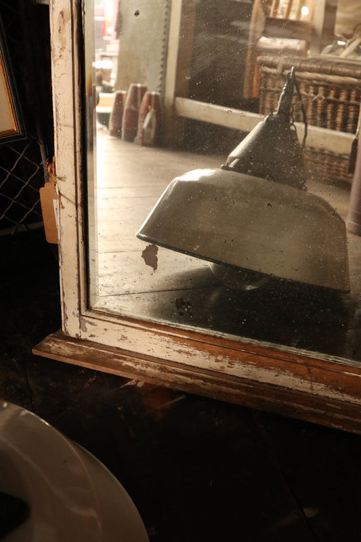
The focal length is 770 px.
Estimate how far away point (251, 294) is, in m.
1.18
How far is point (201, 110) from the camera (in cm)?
108.7
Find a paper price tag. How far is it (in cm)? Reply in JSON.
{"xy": [50, 211], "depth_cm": 127.7}
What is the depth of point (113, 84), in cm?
110.8
